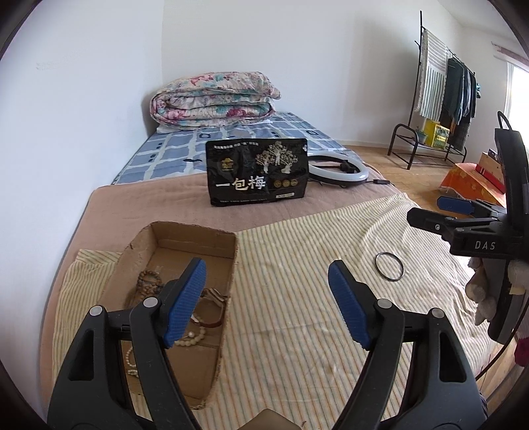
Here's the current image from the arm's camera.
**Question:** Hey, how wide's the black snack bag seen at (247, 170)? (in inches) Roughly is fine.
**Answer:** Approximately 6in

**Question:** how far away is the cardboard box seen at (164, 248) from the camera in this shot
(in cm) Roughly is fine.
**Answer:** Approximately 34cm

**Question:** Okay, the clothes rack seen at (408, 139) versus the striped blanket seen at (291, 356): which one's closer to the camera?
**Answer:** The striped blanket

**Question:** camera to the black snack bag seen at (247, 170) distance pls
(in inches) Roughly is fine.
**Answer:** Approximately 18in

